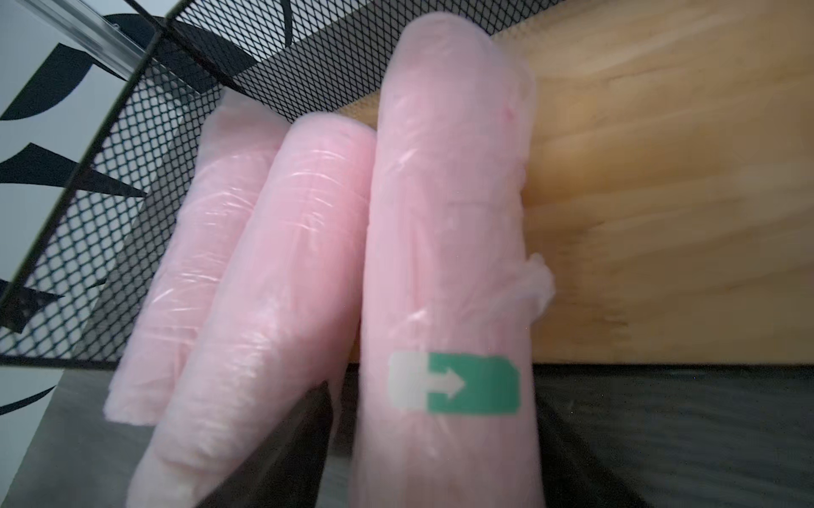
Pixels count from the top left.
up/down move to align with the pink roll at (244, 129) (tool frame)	Up 7.2 centimeters.
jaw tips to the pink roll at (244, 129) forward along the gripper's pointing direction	8.8 centimeters.
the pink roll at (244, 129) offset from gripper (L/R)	Left 8.5 centimeters.
